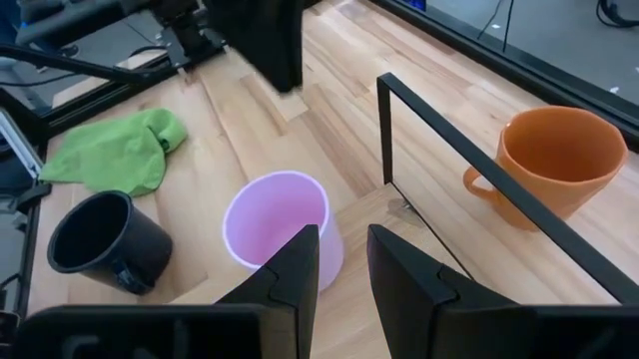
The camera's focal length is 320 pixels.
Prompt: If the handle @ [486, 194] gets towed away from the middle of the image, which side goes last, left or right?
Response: left

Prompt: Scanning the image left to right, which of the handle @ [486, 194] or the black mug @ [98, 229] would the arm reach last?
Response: the handle

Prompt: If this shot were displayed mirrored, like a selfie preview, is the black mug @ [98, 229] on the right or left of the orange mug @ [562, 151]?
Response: right

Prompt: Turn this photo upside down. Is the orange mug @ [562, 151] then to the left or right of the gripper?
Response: left

